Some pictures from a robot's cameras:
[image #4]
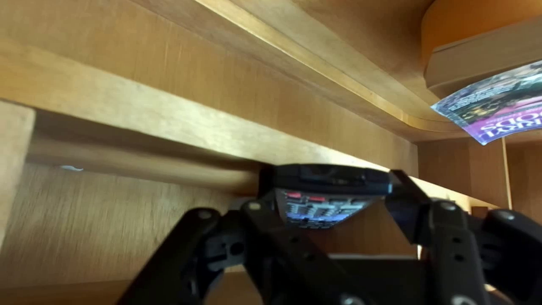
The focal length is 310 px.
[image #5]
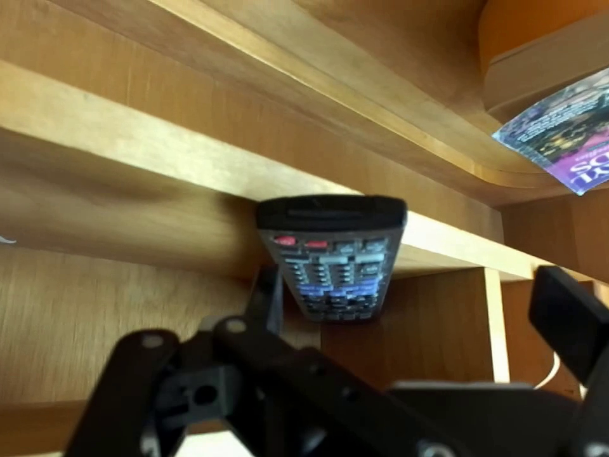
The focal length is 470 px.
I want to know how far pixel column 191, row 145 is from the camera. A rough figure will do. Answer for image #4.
12 centimeters

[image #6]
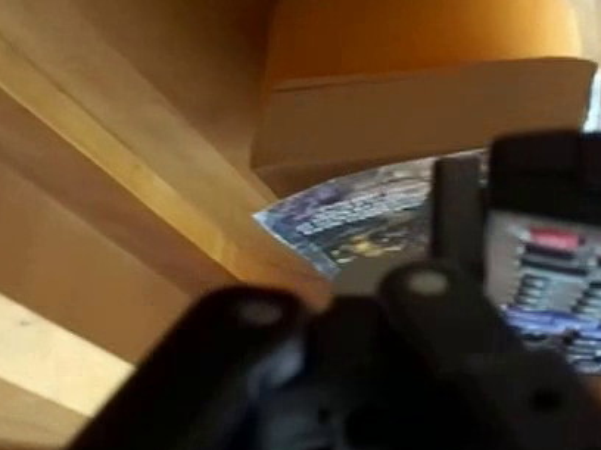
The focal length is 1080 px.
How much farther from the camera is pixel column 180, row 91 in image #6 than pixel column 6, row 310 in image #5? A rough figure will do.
24 centimeters

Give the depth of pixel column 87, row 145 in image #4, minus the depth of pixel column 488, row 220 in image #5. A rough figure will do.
-48 centimeters

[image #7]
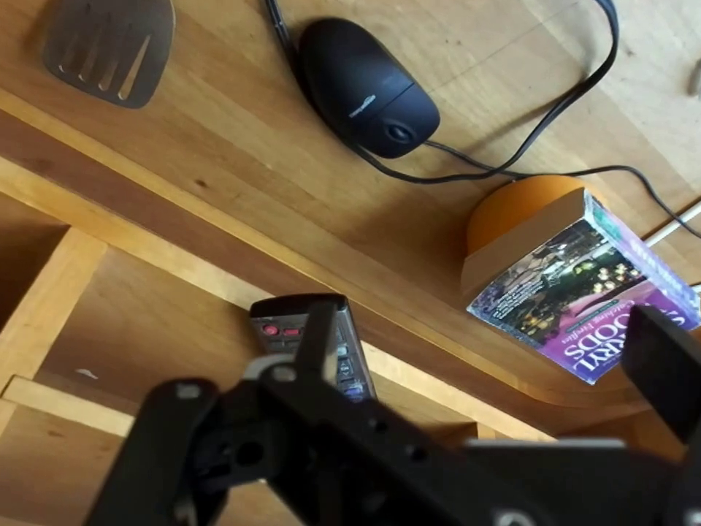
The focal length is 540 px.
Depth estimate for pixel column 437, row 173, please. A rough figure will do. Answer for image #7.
41 centimeters

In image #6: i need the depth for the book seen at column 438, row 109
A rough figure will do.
33 centimeters

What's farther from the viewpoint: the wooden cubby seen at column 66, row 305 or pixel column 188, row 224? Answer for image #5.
the wooden cubby seen at column 66, row 305

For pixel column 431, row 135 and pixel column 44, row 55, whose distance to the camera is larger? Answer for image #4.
pixel column 431, row 135

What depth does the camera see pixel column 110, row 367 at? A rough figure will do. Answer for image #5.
10 centimeters

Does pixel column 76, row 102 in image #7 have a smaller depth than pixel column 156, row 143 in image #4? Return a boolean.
false

